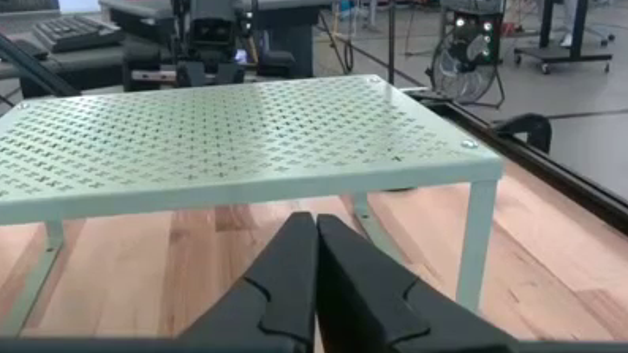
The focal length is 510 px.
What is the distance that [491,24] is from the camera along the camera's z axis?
402.0 centimetres

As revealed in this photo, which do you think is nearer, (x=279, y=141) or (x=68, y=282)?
(x=279, y=141)

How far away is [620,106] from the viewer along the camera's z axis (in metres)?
3.872

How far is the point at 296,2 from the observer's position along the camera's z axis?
4.063 ft

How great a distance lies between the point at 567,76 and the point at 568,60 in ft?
1.370

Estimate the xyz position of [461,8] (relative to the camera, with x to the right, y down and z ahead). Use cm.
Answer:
(117.4, -135.4, 416.6)

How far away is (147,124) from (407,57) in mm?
4757

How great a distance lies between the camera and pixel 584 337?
1.179ft

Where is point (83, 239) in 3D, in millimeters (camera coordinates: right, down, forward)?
(-217, 59, 467)

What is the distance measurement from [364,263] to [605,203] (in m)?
0.500

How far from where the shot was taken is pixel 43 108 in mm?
387

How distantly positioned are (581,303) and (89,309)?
362 mm

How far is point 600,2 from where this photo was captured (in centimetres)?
523.1

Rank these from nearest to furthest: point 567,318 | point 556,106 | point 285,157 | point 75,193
point 75,193 → point 285,157 → point 567,318 → point 556,106

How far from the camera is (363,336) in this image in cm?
6.8

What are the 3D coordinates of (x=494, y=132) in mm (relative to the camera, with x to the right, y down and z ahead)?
(228, -58, 674)

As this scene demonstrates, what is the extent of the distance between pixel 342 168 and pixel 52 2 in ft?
13.664

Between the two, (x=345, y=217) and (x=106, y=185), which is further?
(x=345, y=217)

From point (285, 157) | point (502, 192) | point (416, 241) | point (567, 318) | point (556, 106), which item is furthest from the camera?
point (556, 106)

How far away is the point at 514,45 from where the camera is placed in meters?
5.212

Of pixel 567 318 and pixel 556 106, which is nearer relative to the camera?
pixel 567 318

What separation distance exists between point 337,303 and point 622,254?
45.2cm

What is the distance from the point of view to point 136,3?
4.032 feet
